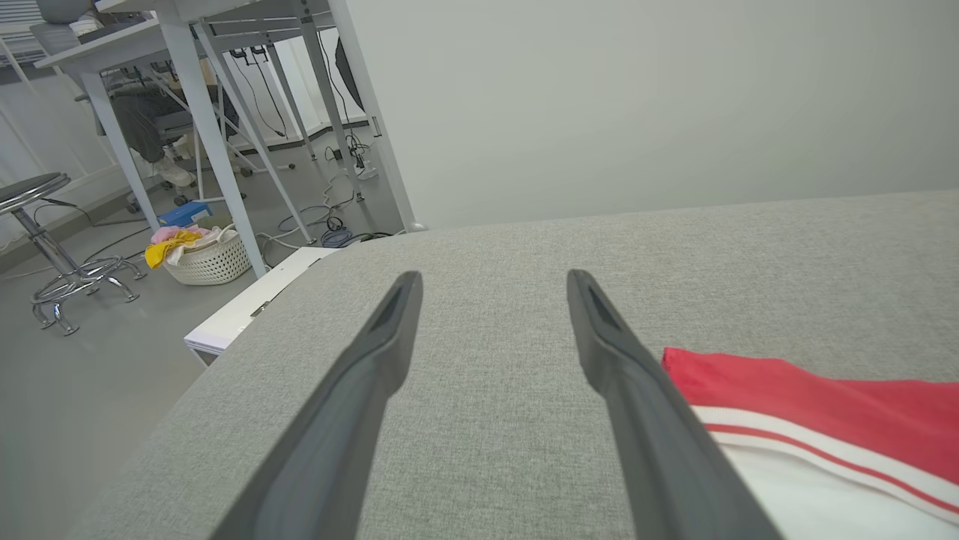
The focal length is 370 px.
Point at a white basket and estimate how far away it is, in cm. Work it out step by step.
Position in the image: (211, 265)
Endpoints: (202, 248), (213, 284)
Size in pixels = √((213 - 202)² + (284 - 248)²) = 38 px
Real size ≈ 12.7 cm
Distance from the camera = focal length · real size / size in pixels = 370 · 12.7 / 38 = 123.7 cm
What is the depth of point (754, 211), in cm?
35.1
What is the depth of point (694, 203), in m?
0.61
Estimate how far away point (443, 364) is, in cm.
25.6
